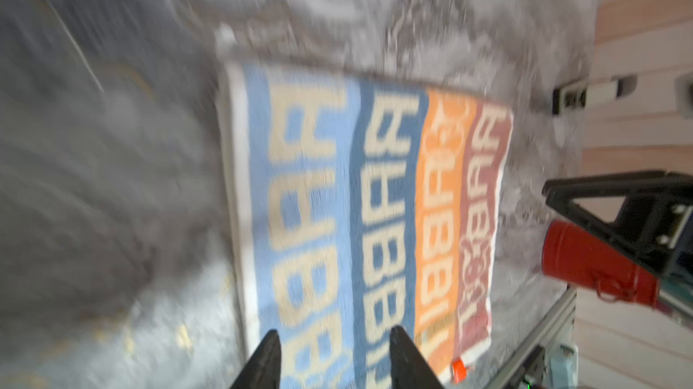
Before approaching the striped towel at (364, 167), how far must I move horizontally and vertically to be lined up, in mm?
right: 20, then up: 28
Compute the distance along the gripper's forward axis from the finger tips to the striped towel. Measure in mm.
90
